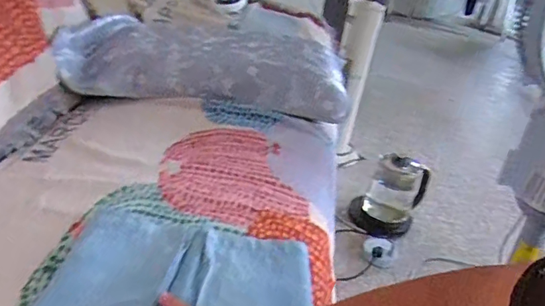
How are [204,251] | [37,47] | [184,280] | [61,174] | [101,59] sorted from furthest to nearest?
[101,59]
[37,47]
[61,174]
[204,251]
[184,280]

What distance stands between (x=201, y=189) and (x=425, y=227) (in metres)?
1.010

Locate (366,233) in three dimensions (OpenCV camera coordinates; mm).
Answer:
(291, 250, 1384)

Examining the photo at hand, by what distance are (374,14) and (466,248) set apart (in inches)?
32.99

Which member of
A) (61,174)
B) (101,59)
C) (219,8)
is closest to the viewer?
(61,174)

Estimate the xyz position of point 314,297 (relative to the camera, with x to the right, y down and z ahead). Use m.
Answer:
(0.053, 0.181, 0.561)

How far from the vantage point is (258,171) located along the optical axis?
776 mm

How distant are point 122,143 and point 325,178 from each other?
1.296 ft

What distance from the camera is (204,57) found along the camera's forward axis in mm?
1001

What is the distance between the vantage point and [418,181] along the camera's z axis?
53.86 inches

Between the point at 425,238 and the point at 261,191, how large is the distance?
89.8 centimetres

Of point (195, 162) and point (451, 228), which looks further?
point (451, 228)

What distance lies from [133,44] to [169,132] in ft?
0.928

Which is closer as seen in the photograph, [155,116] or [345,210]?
[155,116]

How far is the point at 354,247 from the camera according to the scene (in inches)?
51.07

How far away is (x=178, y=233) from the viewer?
0.589 m

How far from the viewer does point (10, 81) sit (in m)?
0.797

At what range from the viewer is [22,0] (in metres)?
0.824

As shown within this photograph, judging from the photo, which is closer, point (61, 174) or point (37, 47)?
point (61, 174)

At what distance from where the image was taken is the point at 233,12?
1341mm

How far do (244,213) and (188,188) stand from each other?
104 mm

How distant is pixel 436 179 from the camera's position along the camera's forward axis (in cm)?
168.8

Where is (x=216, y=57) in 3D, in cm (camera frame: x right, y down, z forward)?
(-12.7, -21.7, 101.0)
